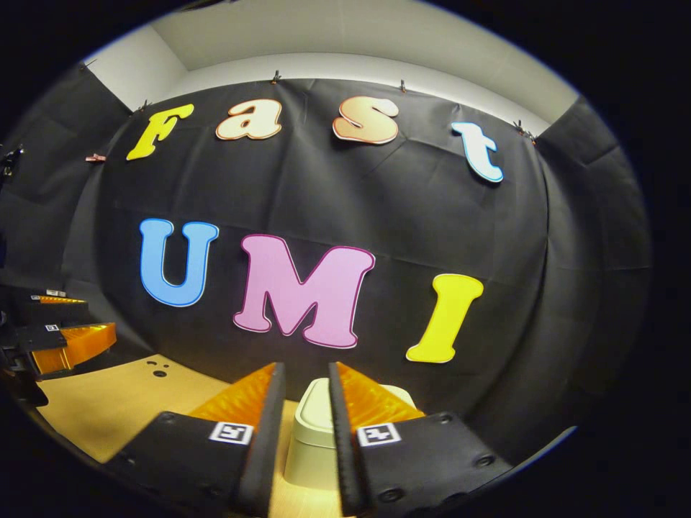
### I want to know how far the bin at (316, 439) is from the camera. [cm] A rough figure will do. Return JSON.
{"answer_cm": 23}

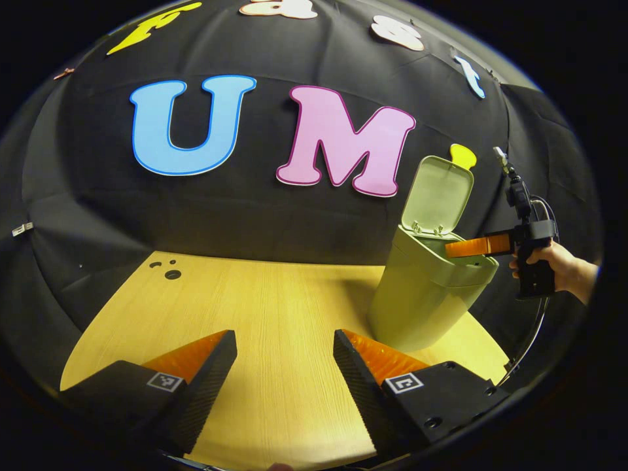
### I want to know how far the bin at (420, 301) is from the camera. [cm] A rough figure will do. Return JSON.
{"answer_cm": 33}

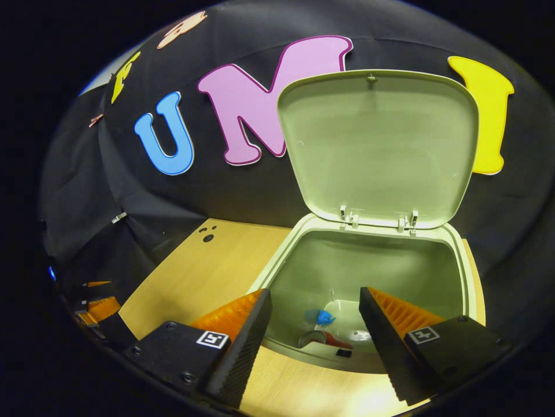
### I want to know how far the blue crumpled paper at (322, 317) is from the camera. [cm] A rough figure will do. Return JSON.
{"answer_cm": 31}

